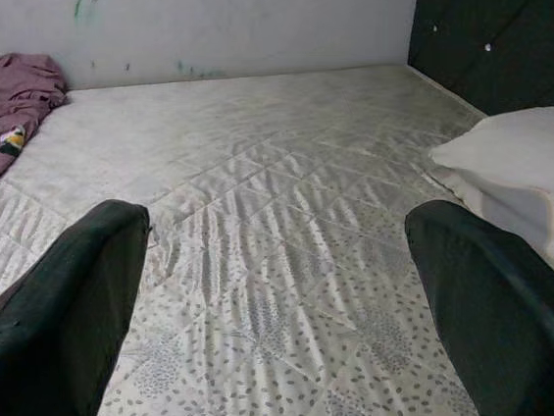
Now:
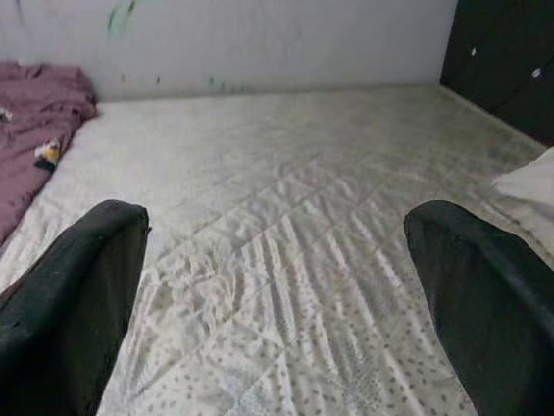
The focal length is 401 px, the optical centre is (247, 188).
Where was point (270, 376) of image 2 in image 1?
[188, 332]
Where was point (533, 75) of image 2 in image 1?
[486, 49]
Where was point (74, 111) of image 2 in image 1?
[41, 98]
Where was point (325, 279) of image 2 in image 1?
[255, 246]
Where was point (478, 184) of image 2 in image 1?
[421, 157]
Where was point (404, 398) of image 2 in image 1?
[307, 348]
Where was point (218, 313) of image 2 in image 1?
[151, 279]
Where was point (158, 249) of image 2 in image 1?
hidden
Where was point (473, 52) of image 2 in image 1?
[434, 29]
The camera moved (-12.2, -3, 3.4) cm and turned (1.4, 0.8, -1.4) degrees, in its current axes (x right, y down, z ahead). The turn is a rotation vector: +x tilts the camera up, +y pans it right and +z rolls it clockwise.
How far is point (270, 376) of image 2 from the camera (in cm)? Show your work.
Match in image 1: (188, 332)
Lens distortion: small
Without the rotation = (188, 332) rotated by (-1.4, -0.8, 1.4) degrees = (178, 342)
Disparity in x = 178 − 270 = -92 px
Pixels from centre = 178 − 247 = -69 px
Depth = (focal length × move right − pixels from centre × move ahead) ÷ disparity = (401 × (-12.2) − (-69) × 3.4) ÷ (-92) = (-4892.2 − (-234.6)) ÷ (-92) = -4657.6 ÷ (-92) = 50.6 cm
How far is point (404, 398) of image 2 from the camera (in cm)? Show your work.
Match in image 1: (307, 348)
Lens distortion: small
Without the rotation = (307, 348) rotated by (-1.4, -0.8, 1.4) degrees = (298, 361)
Disparity in x = 298 − 404 = -106 px
Pixels from centre = 298 − 247 = 51 px
Depth = (focal length × move right − pixels from centre × move ahead) ÷ disparity = (401 × (-12.2) − 51 × 3.4) ÷ (-106) = (-4892.2 − 173.4) ÷ (-106) = -5065.6 ÷ (-106) = 47.8 cm
